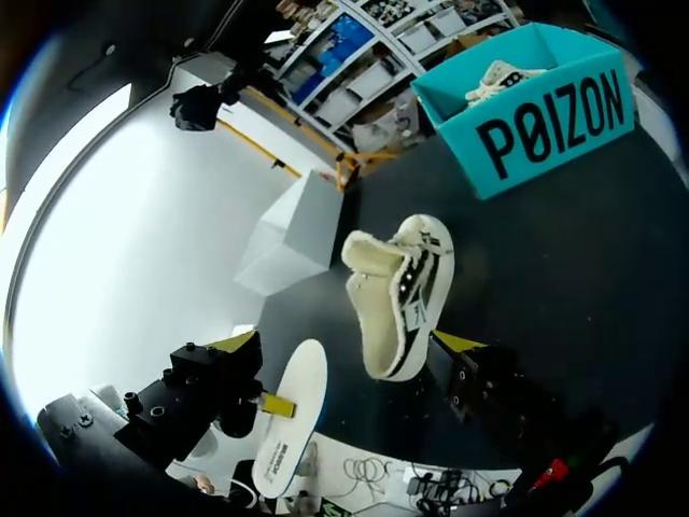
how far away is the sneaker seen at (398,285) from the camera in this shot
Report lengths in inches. 10.2
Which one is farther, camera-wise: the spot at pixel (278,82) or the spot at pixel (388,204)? spot at pixel (278,82)
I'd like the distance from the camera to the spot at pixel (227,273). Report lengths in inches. 60.7
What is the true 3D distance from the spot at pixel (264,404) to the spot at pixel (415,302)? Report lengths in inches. 9.3
